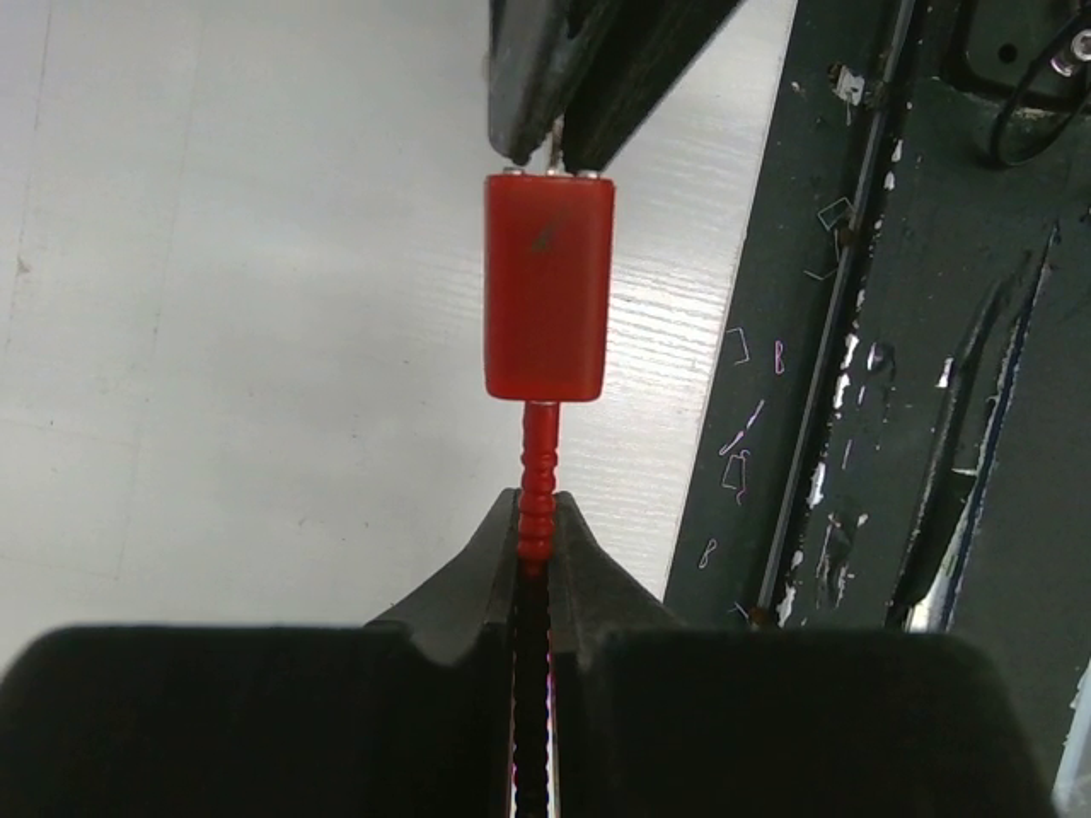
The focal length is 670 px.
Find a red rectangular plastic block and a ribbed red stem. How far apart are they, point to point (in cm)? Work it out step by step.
Red rectangular plastic block: at (548, 222), depth ≈ 8.7 cm
Ribbed red stem: at (539, 416), depth ≈ 9.9 cm
Offset across the image ≈ 2.5 cm
Depth offset = 9.9 − 8.7 = 1.2 cm
Distance = √(offset across the image² + depth offset²) = √(2.5² + 1.2²) = 2.8 cm
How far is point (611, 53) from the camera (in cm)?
8.5
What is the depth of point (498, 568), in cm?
9.6
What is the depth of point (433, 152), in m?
0.22
